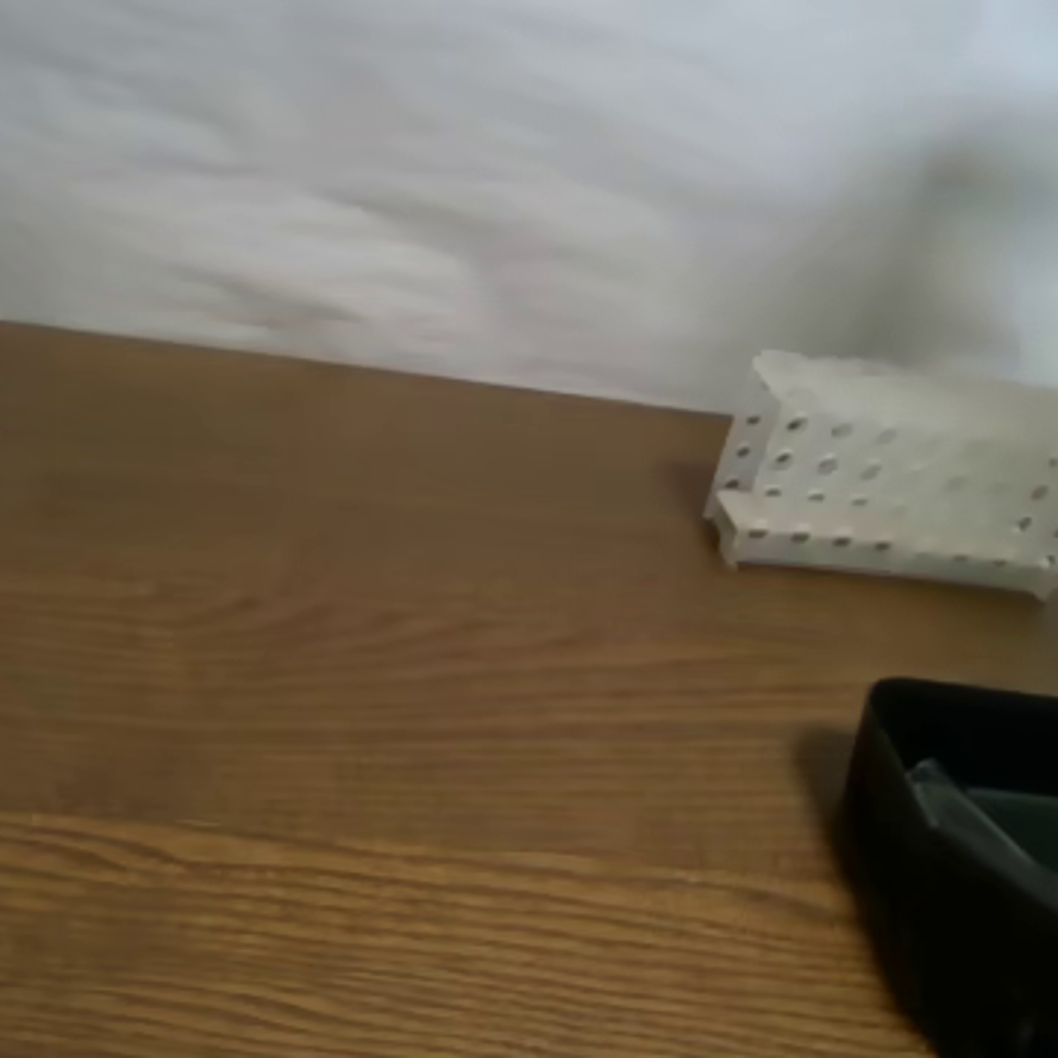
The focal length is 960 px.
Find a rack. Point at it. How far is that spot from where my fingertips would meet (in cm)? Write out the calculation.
Where the fingertips would meet: pixel (438, 884), depth: about 9.6 cm
Rack: pixel (897, 480), depth: about 46.5 cm
Forward = object depth - fingertip depth = 46.5 - 9.6 = 36.9 cm
Right of the fingertips: about 22.6 cm
Down from the fingertips: about -6.1 cm
Straight-line distance = sqrt(forward^2 + right^2 + down^2) = sqrt(36.9^2 + 22.6^2 + (-6.1)^2) = 43.7 cm
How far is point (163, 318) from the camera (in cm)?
62.1
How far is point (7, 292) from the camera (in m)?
0.61
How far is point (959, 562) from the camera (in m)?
0.49
